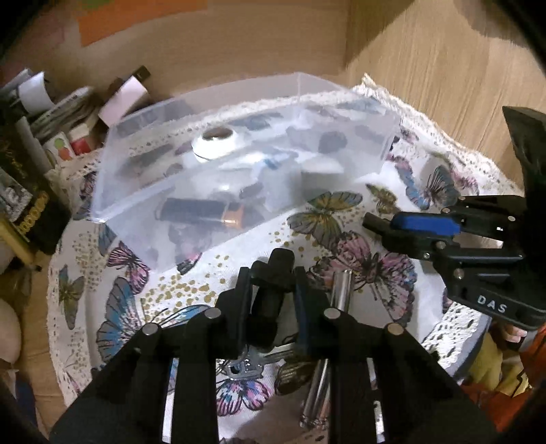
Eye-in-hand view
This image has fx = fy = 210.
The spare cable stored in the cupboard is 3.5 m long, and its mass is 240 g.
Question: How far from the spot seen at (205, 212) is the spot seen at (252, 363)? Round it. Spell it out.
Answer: four inches

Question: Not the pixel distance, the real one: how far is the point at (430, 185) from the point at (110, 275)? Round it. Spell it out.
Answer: fourteen inches

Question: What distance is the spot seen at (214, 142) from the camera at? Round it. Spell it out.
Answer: seven inches

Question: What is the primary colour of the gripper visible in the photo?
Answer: The gripper is primarily black.

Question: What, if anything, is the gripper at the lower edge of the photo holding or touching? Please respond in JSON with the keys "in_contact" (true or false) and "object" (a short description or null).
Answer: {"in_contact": true, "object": "small black object"}

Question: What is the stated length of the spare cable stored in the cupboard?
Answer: The stated length of the spare cable is 3.5 m.

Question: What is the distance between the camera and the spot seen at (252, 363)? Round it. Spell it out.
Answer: four inches

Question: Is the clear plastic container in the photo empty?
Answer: No, the clear plastic container is not empty.

